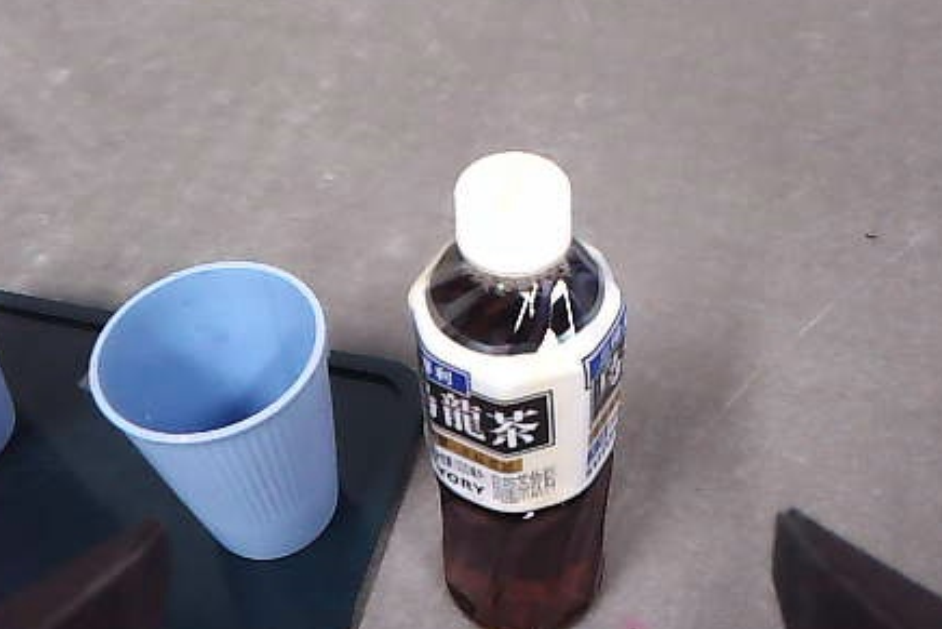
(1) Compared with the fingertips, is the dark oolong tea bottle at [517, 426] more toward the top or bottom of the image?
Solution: Top.
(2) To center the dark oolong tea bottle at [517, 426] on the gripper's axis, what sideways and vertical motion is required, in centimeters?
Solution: 1.2 centimeters to the right and 5.7 centimeters down.
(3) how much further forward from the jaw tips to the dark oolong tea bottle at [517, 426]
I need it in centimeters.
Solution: 13.9 centimeters.
